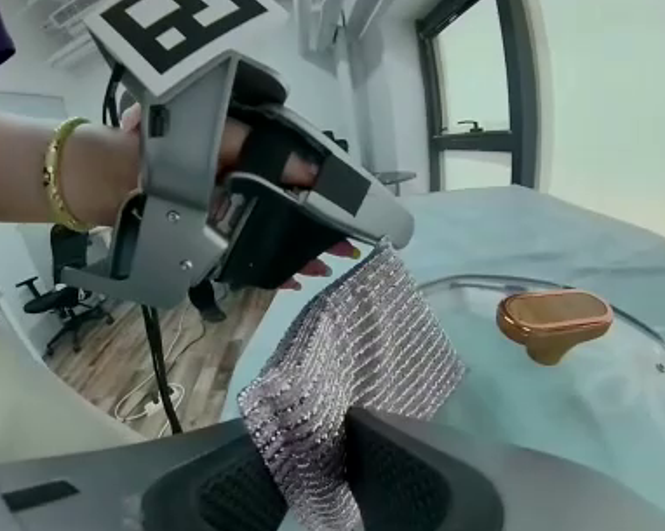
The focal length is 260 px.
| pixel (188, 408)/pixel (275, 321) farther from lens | pixel (188, 408) |
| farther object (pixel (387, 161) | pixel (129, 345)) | pixel (387, 161) |
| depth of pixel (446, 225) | 500 millimeters |
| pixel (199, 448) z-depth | 63 millimeters |
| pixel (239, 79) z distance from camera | 89 millimeters |
